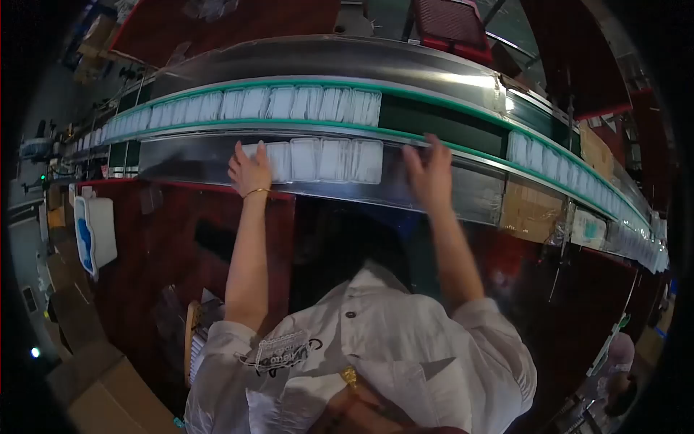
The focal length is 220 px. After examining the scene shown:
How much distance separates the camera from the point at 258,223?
0.355 metres

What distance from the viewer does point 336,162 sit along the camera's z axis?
1.336 feet

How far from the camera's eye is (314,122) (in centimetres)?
39.6

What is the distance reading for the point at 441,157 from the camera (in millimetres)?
334

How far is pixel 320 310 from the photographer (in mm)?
285

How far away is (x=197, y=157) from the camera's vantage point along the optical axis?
444 mm

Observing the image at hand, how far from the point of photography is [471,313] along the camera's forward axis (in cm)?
25.9

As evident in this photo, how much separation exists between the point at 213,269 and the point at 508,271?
93.8 cm

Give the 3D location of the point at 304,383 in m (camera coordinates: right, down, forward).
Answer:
(-0.032, 0.130, 0.147)

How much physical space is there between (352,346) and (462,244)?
24.1 cm

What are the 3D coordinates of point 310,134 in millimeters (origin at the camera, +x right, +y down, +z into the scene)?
(-66, -176, 402)

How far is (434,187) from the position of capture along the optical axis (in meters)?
0.331

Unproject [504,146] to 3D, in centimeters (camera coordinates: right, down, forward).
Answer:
(36.5, -18.1, 38.2)

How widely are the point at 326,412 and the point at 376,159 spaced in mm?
391

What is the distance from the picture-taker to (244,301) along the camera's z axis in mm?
307
